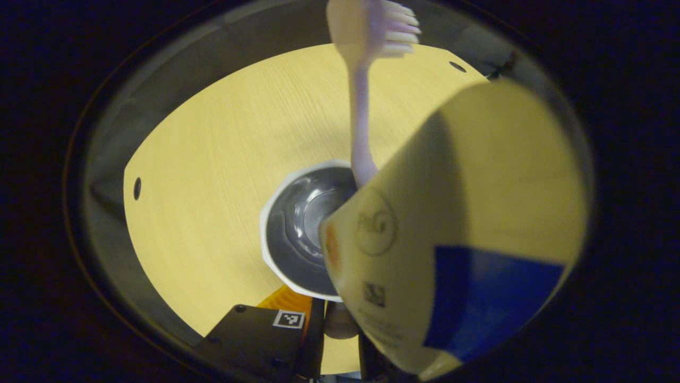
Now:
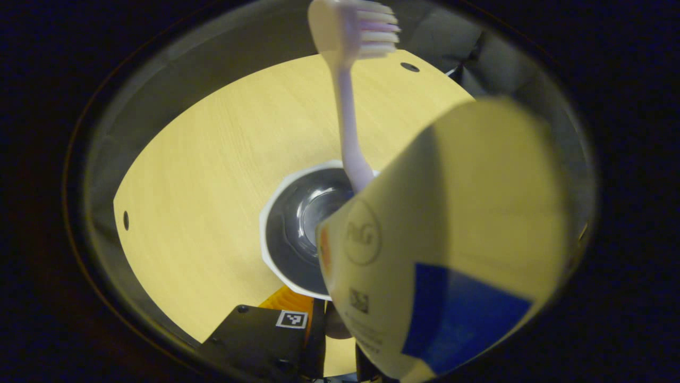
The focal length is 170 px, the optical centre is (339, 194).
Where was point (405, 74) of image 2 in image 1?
[456, 73]
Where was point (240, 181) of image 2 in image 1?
[302, 145]
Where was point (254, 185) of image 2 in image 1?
[319, 151]
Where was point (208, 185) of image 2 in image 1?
[259, 147]
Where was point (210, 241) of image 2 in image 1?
[252, 210]
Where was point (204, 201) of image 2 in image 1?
[251, 164]
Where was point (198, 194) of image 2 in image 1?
[243, 156]
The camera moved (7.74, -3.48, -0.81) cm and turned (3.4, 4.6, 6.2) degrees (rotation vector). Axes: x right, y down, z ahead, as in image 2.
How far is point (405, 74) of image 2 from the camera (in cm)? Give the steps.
Match in image 1: (456, 73)
Lens distortion: too large to triangulate
Depth ≈ 31.7 cm
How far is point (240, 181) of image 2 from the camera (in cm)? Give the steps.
Match in image 1: (302, 145)
Lens distortion: too large to triangulate
Depth ≈ 23.2 cm
